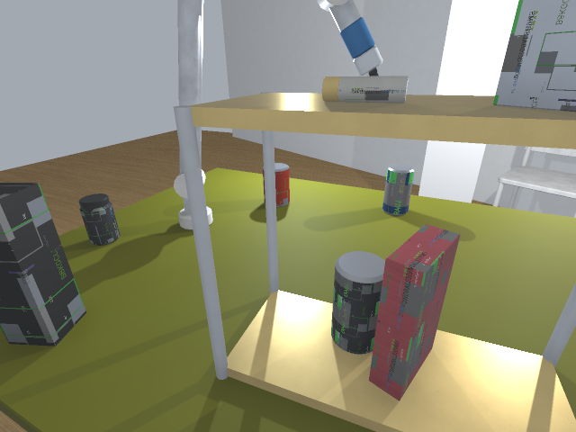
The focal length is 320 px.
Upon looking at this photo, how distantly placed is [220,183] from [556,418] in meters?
0.97

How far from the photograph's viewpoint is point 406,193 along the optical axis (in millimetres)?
804

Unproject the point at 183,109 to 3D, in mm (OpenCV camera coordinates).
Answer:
(-87, -88, 261)

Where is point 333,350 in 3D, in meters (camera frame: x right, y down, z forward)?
(0.060, 0.179, 0.419)

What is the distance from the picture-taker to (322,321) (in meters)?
0.47

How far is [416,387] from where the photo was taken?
0.37 m

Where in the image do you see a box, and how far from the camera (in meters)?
(410, 307), 0.303 meters

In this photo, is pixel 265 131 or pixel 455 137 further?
pixel 265 131

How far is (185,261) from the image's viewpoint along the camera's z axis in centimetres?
64.7

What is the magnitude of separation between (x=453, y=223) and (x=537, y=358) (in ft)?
1.39

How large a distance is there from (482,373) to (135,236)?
2.348ft

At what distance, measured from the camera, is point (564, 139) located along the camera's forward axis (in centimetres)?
18.0

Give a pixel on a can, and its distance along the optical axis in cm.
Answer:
(356,301), 37.3 cm

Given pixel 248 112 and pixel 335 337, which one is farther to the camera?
pixel 335 337

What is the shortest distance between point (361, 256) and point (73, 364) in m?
0.41

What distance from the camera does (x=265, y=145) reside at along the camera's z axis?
425mm

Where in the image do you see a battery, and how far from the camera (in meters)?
(364, 89), 0.264 meters

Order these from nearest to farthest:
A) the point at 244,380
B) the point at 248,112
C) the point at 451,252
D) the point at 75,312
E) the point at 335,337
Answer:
the point at 248,112 → the point at 451,252 → the point at 244,380 → the point at 335,337 → the point at 75,312

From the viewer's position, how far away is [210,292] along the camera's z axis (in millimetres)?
342

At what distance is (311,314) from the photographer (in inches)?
18.94
